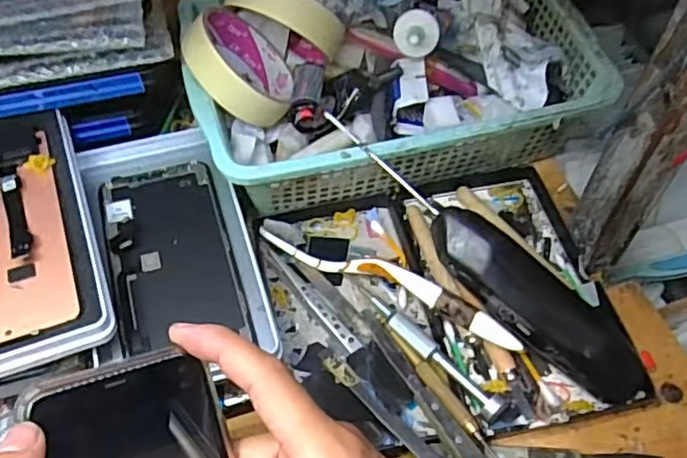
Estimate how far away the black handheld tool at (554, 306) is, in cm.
36.2
